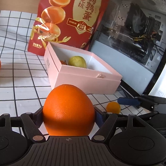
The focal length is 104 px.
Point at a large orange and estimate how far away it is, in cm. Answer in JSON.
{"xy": [69, 109], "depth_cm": 10.9}
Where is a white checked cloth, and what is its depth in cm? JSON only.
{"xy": [5, 37], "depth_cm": 31.5}
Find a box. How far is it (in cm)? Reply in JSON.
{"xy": [86, 79], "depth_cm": 23.6}
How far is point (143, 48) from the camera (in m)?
0.330
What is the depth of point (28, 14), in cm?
34.5
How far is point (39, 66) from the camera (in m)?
0.313
